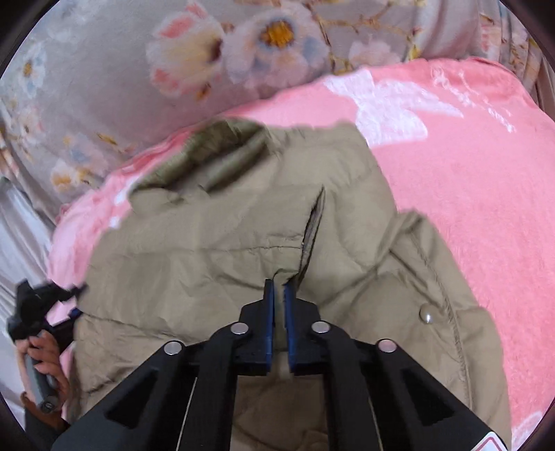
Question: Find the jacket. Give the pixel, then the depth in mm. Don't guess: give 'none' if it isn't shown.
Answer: 208,243, 184 millimetres

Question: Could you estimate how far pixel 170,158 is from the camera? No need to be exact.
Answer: 285 millimetres

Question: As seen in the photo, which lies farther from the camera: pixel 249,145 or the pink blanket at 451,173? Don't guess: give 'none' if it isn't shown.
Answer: pixel 249,145

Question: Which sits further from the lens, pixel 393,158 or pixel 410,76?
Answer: pixel 410,76

